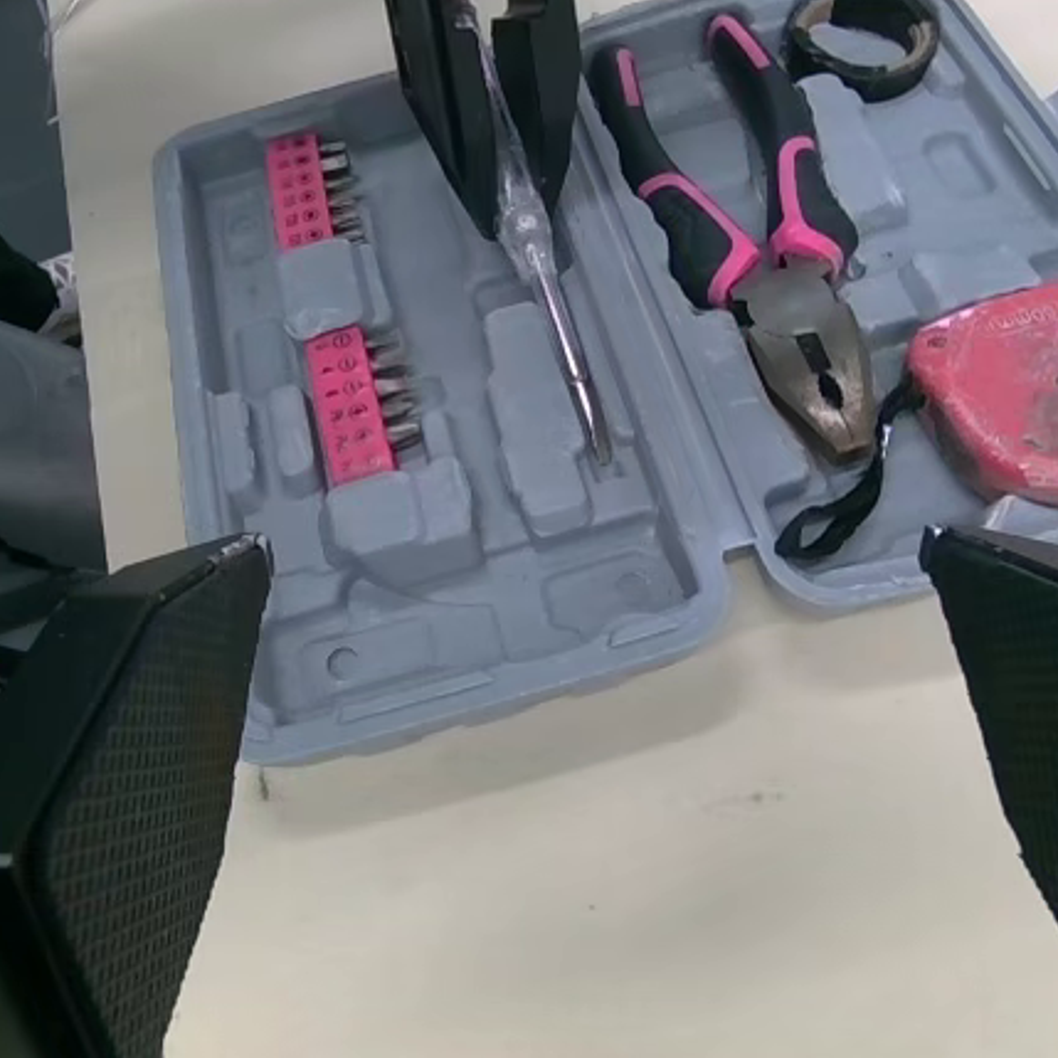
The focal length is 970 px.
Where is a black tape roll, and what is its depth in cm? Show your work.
Position in the image: (876, 8)
Endpoints: (787, 41), (938, 41)
Size in the image = 938 - 787 = 151 px
True size ≈ 4.4 cm
Depth = focal length × true size / size in the image = 970 × 4.4 / 151 = 28.3 cm
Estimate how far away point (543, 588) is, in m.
0.229
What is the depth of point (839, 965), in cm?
19.2
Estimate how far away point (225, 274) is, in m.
0.285
